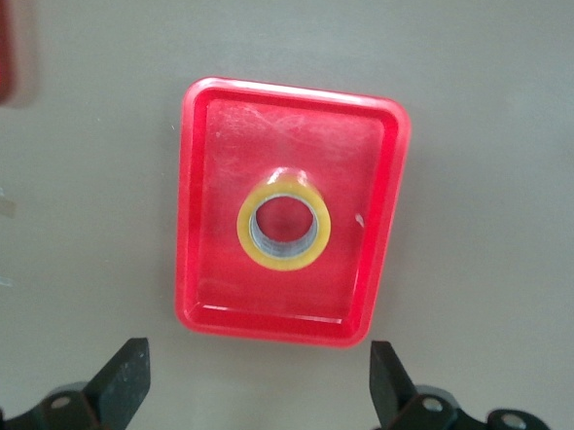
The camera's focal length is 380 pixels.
[INFO] depth of the point at (164, 208): 50cm
[INFO] shallower of the point at (137, 353) and the tape at pixel (283, 261): The point at (137, 353)
[INFO] depth reading for the point at (364, 202): 49cm
